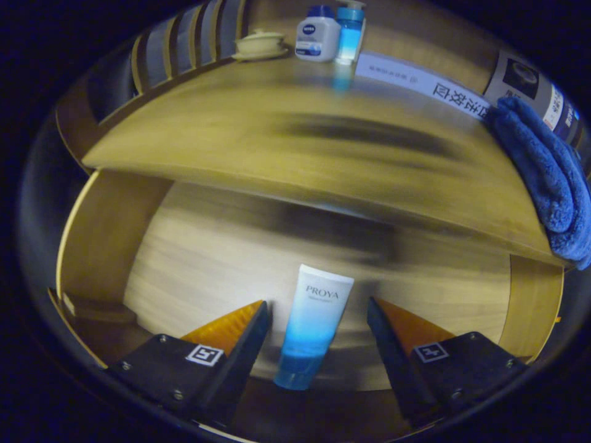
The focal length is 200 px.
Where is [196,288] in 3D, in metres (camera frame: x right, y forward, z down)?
(-0.105, 0.179, 0.077)

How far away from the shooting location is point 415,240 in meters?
0.184

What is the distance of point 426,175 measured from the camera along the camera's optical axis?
0.268ft

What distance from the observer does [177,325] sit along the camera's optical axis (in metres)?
0.163

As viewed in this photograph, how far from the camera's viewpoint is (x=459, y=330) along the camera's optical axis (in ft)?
0.429

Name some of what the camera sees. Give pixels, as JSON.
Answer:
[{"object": "tube", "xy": [312, 326]}, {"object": "open drawer", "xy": [106, 246]}, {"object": "tabletop", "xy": [229, 123]}]

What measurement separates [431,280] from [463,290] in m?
0.051

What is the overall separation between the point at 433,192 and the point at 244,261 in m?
0.171

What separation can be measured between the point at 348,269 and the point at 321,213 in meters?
0.069

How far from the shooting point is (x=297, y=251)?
0.189 metres

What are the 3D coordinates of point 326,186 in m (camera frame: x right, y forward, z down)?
(0.012, 0.080, -0.017)

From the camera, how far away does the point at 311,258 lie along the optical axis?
0.184 metres

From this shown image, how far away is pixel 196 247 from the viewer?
19.9cm

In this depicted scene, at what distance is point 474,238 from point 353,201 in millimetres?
67

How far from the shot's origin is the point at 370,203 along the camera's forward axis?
3.01 inches

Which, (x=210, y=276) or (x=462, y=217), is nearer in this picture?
(x=462, y=217)

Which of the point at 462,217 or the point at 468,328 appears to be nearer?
the point at 462,217
